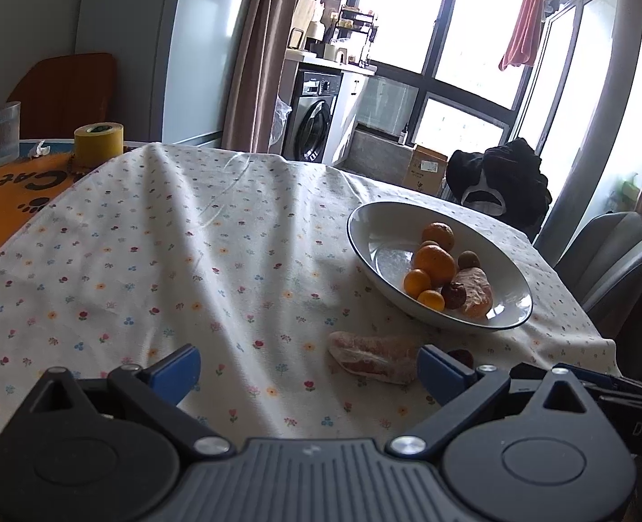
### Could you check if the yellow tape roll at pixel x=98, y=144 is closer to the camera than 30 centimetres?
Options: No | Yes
No

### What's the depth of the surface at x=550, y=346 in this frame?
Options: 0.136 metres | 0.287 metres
0.287 metres

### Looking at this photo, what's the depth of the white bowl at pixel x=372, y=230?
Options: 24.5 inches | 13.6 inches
13.6 inches

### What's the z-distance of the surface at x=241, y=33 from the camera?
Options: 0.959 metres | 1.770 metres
0.959 metres

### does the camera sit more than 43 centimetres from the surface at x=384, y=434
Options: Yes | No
No

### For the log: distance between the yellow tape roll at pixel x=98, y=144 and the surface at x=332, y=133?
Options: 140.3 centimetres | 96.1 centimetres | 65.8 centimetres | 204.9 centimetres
204.9 centimetres

